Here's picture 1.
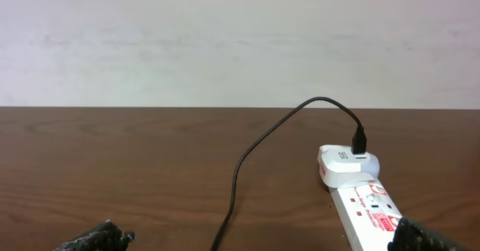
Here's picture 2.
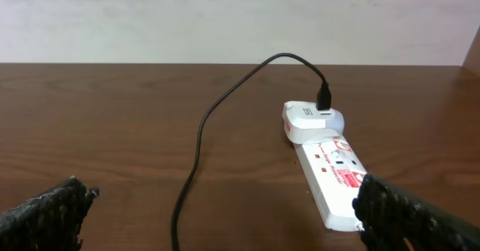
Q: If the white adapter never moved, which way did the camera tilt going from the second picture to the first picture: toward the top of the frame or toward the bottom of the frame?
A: toward the top of the frame
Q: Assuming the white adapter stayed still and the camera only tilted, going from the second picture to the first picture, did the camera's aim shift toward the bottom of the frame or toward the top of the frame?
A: toward the top of the frame
